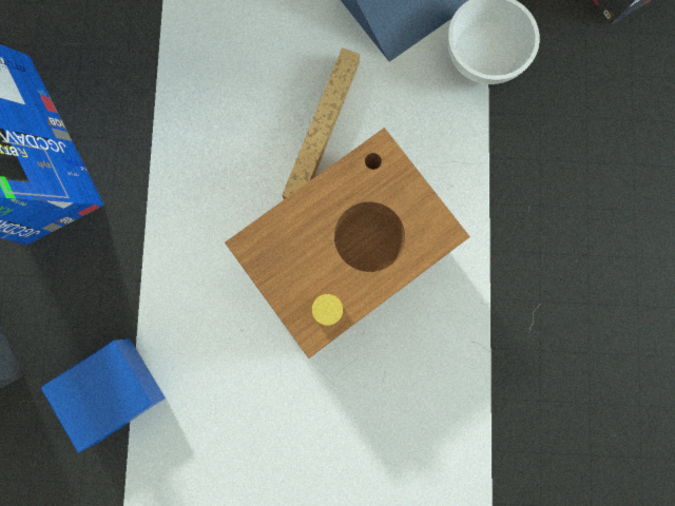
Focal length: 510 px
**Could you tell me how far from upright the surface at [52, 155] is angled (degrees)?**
19

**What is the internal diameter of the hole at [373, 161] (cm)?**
1

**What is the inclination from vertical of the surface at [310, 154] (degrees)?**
90

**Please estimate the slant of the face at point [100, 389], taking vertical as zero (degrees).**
90

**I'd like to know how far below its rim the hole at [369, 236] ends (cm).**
2

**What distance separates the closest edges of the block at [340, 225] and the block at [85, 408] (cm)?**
9

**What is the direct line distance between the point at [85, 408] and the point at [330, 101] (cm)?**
24

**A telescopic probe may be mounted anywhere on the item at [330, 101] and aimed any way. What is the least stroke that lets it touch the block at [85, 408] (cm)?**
13

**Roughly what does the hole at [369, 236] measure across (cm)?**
4

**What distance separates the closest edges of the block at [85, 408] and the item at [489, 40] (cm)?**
27

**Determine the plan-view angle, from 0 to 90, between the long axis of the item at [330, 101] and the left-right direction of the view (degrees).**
69

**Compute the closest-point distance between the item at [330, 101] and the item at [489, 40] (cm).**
6

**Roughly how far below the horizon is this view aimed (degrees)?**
83

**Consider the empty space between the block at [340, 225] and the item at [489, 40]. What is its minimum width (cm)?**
8

